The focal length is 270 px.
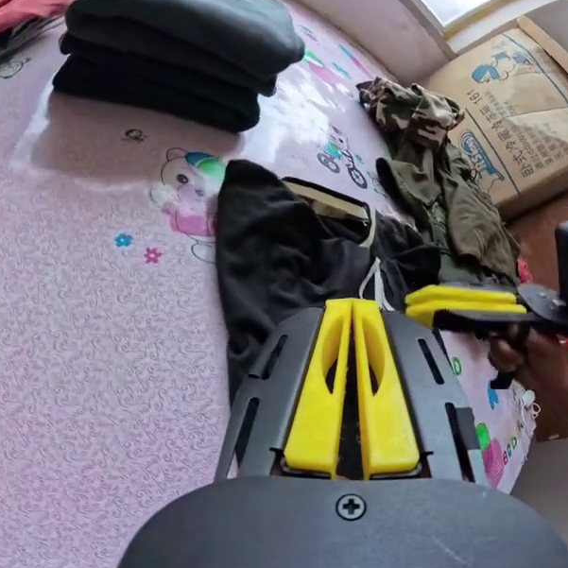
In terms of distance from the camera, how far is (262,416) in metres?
0.071

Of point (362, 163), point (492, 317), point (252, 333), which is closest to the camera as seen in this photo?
point (492, 317)

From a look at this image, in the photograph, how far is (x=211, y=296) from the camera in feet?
0.856

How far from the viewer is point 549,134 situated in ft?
2.330

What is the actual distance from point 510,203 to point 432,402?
1.366m

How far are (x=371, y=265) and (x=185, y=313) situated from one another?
0.848 feet

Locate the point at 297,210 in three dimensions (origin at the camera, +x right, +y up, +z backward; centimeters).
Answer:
(1.3, 8.3, -29.4)

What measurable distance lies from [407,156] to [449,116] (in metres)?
0.224

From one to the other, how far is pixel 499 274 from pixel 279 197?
2.165 feet

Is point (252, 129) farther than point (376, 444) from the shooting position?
Yes

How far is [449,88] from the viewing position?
47.39 inches

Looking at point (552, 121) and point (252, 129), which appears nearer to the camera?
point (252, 129)

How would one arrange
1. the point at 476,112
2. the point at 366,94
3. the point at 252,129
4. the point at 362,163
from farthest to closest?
the point at 476,112 → the point at 366,94 → the point at 362,163 → the point at 252,129

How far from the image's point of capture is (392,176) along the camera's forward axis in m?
0.567

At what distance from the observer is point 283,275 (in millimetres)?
298

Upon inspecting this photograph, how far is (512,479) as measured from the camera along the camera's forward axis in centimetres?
43.4

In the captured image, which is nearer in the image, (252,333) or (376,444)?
(376,444)

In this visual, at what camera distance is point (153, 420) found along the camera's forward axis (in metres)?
0.188

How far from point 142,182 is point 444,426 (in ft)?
1.042

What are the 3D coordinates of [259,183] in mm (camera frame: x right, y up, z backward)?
(-30, 111, -289)

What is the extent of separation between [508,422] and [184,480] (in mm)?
892

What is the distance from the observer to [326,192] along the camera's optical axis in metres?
0.383

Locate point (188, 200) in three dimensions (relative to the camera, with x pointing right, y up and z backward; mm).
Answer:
(-109, 92, -286)
